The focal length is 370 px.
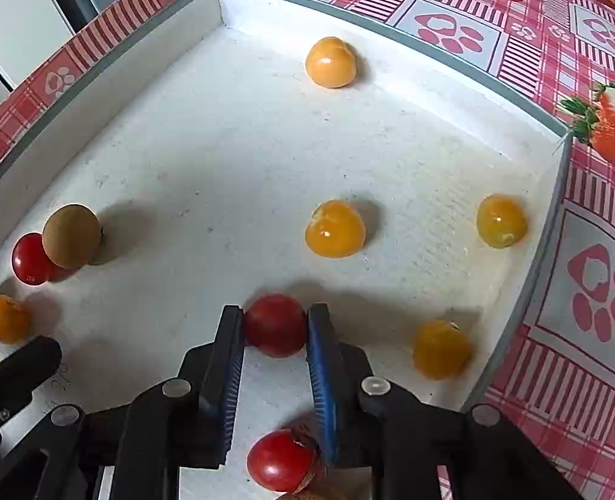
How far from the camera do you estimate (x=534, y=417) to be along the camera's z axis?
0.382ft

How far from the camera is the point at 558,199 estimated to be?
11.6cm

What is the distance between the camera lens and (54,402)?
0.12 metres

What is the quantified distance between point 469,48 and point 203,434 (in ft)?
0.77

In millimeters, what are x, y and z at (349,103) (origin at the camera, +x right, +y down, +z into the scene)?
(21, -70, 167)

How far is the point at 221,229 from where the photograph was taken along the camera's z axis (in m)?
0.14

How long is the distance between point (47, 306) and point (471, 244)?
0.18m

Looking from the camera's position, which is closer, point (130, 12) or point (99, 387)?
point (99, 387)

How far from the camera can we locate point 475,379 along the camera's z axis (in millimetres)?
97

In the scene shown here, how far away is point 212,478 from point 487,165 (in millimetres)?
173

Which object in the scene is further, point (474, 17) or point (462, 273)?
point (474, 17)

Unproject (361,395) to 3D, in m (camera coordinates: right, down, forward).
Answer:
(0.012, 0.032, 0.076)

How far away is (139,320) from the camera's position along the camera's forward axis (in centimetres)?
13.2

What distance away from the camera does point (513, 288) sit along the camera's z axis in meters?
0.11

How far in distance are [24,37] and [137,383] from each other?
1188mm

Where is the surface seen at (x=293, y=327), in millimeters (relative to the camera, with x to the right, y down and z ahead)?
(-4, 24, 114)

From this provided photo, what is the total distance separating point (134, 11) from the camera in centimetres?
16.5

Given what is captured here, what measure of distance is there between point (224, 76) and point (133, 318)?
0.427ft

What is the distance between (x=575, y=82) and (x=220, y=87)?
0.23m

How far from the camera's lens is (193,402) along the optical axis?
0.236 feet

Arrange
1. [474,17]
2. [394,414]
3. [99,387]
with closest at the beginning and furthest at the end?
[394,414] → [99,387] → [474,17]

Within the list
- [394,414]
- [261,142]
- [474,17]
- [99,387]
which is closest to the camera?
[394,414]
